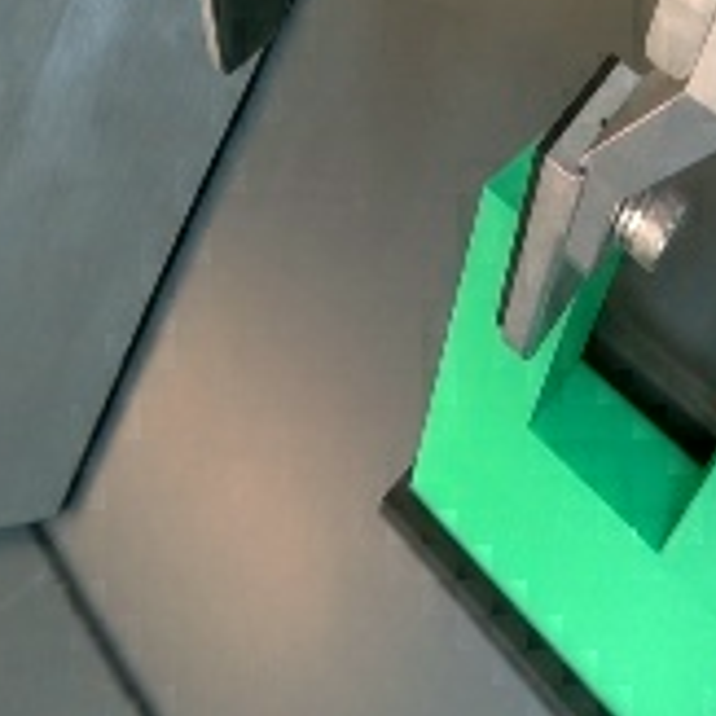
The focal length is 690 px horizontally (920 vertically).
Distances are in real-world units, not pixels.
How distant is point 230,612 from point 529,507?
0.527 ft

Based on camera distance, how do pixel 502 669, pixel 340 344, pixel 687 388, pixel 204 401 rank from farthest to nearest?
pixel 204 401 → pixel 340 344 → pixel 502 669 → pixel 687 388

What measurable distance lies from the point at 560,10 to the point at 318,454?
165mm

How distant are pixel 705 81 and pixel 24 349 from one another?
12.30 inches

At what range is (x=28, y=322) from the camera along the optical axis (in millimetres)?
321

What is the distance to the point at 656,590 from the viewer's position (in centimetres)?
18.3

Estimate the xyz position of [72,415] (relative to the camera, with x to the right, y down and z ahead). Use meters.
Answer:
(-0.142, 0.021, 0.337)

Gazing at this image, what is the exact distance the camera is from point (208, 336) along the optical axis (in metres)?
0.324

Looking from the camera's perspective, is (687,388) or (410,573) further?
(410,573)

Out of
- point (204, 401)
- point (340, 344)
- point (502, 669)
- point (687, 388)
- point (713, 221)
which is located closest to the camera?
point (687, 388)

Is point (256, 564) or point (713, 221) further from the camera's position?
point (256, 564)

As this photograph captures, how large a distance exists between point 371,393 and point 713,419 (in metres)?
0.133

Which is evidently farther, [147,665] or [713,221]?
[147,665]

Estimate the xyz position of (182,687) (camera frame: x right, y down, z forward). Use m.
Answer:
(-0.081, 0.114, 0.322)

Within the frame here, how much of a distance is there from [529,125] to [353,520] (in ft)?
0.452

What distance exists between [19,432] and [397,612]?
0.197 metres

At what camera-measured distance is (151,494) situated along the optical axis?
1.097 ft

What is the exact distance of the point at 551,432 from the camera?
0.193 m

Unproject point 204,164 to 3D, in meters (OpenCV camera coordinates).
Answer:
(-0.072, -0.068, 0.316)

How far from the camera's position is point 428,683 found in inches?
10.65

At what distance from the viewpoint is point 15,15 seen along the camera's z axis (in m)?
0.285

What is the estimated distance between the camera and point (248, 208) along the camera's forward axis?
316 millimetres

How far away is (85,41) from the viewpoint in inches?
11.52
